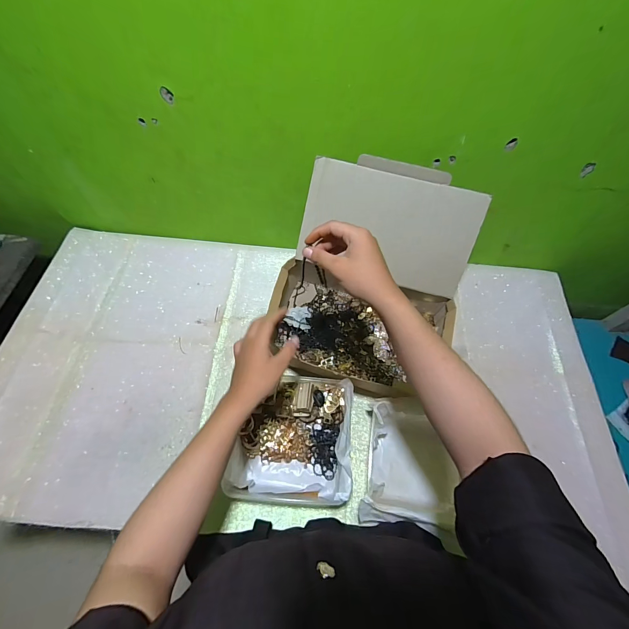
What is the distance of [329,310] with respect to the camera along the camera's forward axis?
680 mm

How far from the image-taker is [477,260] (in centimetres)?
74.9

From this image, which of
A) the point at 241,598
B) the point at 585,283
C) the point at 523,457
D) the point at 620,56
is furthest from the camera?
the point at 585,283

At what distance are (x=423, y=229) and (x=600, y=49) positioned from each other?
300 millimetres

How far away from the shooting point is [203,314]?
0.695 metres

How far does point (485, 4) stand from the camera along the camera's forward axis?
0.373 m

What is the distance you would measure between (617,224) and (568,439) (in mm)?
471

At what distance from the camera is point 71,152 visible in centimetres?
61.3

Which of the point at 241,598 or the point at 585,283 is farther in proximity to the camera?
the point at 585,283

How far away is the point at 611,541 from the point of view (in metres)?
0.505

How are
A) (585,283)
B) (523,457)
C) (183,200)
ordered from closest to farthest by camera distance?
(523,457) → (183,200) → (585,283)

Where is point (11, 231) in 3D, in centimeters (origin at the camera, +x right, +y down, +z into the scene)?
(-75.4, -20.6, 78.7)

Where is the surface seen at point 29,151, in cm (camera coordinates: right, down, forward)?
(-54.9, -31.4, 61.0)

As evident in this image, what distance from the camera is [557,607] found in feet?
0.667

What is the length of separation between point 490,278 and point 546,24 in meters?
0.467

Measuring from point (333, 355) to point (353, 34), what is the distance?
1.636 ft

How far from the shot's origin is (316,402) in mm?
569

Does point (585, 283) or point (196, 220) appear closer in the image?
point (196, 220)

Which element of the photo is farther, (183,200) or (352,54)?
(183,200)

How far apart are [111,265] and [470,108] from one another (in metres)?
0.780

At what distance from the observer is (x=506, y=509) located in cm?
26.5

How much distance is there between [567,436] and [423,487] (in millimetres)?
294

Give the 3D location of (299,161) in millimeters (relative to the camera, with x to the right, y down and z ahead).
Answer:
(-27, -274, 567)
